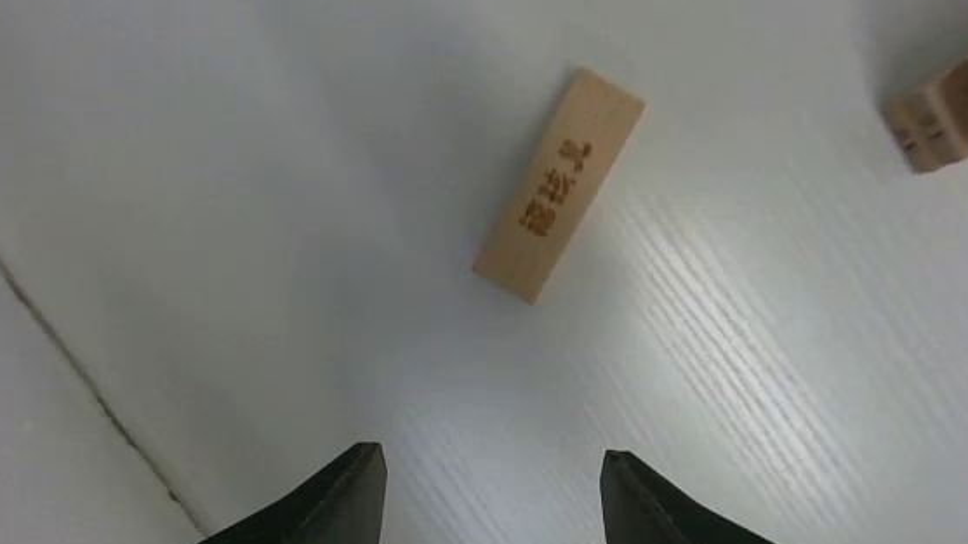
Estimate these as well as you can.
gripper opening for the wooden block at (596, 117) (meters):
0.02
